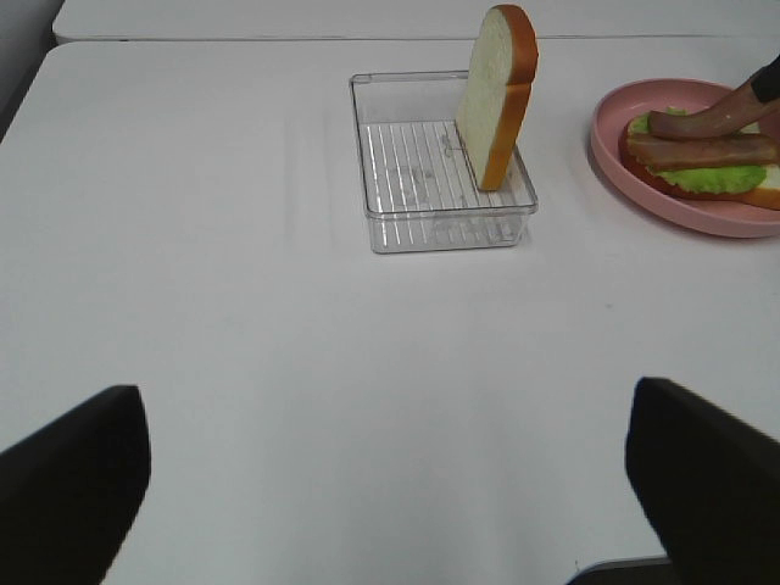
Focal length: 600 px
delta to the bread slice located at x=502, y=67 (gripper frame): right by 3.7 in, up by 2.0 in, forward by 15.2 in
